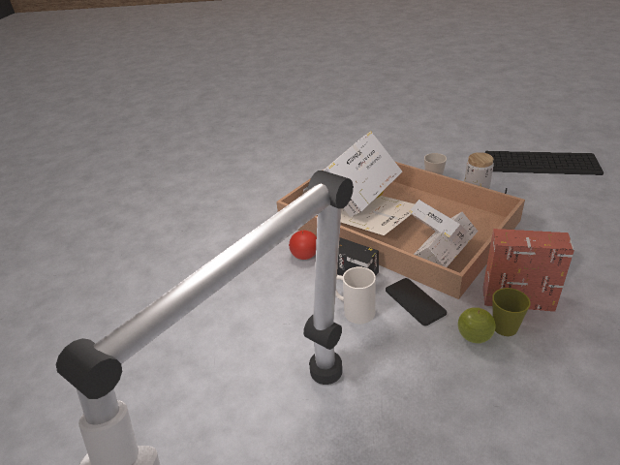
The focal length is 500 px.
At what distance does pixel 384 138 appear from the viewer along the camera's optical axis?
6.439 feet

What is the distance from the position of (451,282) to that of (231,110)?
146.8 centimetres

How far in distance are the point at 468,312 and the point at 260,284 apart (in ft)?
1.75

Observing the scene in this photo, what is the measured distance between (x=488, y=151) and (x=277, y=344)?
1094 mm

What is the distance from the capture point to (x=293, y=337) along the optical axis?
1168 millimetres

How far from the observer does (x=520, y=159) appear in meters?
1.72

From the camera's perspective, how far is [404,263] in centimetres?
128.7

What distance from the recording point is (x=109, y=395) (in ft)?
2.05

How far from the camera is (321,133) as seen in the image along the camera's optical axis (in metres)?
2.04

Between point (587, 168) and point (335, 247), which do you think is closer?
point (335, 247)

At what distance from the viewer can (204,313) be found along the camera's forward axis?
125.4 cm

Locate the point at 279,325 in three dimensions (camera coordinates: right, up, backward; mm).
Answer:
(-74, -225, -1201)

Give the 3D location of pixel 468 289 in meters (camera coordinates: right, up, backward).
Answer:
(0.399, -0.143, -1.254)

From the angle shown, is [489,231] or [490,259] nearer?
[490,259]

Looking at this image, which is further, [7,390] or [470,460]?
[7,390]

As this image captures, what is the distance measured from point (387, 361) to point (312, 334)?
21.2 cm

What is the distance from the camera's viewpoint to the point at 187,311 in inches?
26.84
